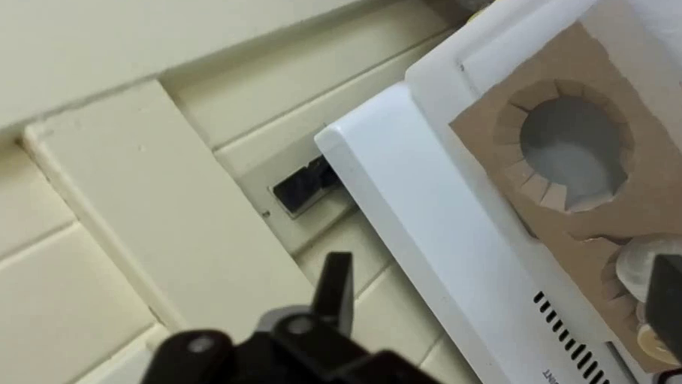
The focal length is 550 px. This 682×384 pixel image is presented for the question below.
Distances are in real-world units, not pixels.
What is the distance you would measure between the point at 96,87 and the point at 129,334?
6.57 inches

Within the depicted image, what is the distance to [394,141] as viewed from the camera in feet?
1.504

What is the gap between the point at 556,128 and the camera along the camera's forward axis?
32.1 cm

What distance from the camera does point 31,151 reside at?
0.363 meters

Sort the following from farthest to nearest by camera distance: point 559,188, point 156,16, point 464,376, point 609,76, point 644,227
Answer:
point 464,376
point 156,16
point 559,188
point 644,227
point 609,76

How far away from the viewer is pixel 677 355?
0.439 ft

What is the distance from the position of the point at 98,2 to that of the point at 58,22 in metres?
0.035

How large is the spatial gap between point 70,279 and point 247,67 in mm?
237

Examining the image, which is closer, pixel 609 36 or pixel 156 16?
pixel 609 36

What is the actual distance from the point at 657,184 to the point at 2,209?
376 mm

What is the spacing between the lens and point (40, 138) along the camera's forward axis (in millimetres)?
361

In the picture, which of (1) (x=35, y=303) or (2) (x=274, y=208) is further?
(2) (x=274, y=208)

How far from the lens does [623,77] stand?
0.890ft

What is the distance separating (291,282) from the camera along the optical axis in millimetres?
417

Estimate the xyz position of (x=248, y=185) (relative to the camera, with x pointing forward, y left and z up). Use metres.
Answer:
(0.444, 0.071, 0.004)

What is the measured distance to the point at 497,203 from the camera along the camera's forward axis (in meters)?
0.460

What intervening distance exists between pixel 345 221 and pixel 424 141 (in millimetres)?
101

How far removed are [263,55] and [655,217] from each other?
36.0 cm

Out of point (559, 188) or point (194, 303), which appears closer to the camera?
point (559, 188)

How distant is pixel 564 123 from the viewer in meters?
0.317

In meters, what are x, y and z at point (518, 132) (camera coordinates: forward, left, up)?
(0.328, -0.108, 0.036)

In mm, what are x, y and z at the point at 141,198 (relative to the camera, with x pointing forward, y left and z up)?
(380, 131, -5)

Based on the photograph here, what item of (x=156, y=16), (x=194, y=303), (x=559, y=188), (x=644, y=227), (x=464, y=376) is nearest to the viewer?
(x=644, y=227)
